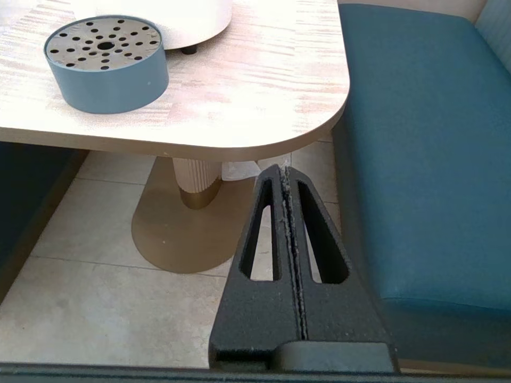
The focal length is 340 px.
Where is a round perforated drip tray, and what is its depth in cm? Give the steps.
Pixel: (106, 43)
Edge pixels: (46, 48), (161, 38)
Size in pixels = sqrt((161 - 46)^2 + (48 - 38)^2) = 115 px
Actual size ≈ 11.9 cm
Depth = focal length * actual size / size in pixels = 340 * 11.9 / 115 = 35.2 cm
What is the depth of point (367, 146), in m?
0.796
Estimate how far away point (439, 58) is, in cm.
104.8
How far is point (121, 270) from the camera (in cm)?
101.9
